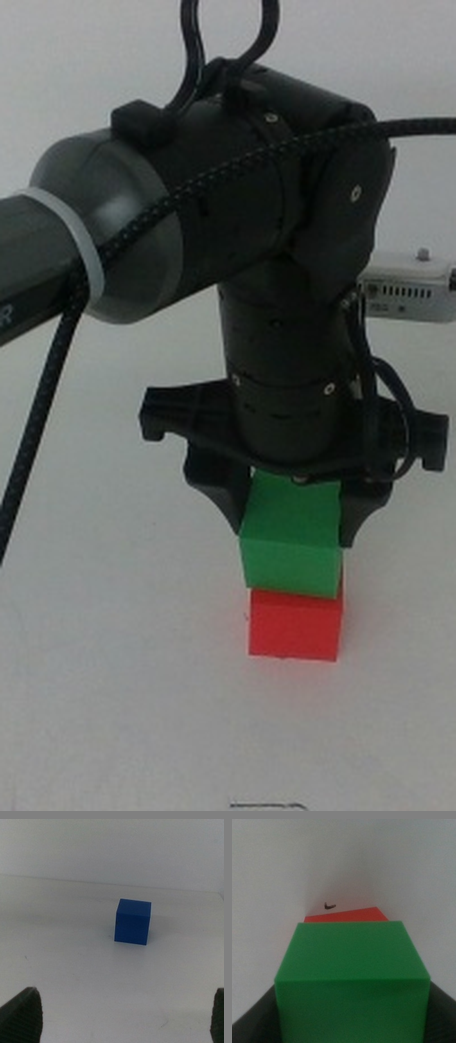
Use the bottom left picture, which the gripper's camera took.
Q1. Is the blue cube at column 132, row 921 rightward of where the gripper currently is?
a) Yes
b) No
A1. a) Yes

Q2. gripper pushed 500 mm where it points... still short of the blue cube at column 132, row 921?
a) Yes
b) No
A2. b) No

